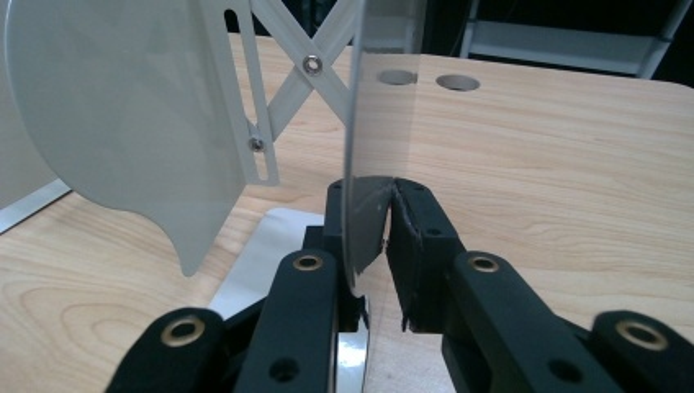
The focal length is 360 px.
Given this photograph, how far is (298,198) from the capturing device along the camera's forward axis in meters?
0.248

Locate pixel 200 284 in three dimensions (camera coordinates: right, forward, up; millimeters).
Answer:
(-79, 193, -48)

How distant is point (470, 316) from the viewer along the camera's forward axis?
64 mm

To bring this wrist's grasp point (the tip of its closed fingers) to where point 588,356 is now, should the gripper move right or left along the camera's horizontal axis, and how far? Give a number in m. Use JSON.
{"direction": "right", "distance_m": 0.025}

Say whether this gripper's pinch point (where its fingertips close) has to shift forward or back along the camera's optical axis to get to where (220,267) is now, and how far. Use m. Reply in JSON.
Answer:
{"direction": "forward", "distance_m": 0.090}

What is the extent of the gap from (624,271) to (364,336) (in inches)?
6.06

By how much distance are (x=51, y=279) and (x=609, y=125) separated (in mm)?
447

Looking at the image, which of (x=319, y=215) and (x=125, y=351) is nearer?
(x=125, y=351)

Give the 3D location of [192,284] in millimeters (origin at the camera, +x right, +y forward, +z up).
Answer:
(-84, 193, -48)

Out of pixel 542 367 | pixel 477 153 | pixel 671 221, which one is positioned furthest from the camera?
pixel 477 153

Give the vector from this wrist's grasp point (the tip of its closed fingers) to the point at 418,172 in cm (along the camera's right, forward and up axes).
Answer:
(4.6, 16.0, 2.4)

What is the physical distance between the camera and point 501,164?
0.281 m

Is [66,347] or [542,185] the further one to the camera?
[542,185]

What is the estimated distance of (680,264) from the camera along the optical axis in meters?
0.203

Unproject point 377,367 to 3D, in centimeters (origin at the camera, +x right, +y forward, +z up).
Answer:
(1.4, 15.7, -7.6)

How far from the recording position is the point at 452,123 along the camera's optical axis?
1.092 ft

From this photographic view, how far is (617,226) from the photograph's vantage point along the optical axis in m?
0.227

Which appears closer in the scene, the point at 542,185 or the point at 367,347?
the point at 367,347

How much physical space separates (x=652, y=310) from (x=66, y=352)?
28.6 cm

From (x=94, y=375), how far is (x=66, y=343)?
27 mm

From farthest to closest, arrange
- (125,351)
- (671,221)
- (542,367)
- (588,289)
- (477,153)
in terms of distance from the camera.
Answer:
(477,153)
(671,221)
(588,289)
(125,351)
(542,367)

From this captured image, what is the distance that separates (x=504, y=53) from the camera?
1.637m

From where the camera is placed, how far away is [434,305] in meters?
0.080

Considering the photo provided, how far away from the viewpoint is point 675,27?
4.449 ft

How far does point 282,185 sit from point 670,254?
9.72 inches

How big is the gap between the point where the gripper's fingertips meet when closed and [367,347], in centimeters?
8.2

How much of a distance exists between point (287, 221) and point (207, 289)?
64 mm
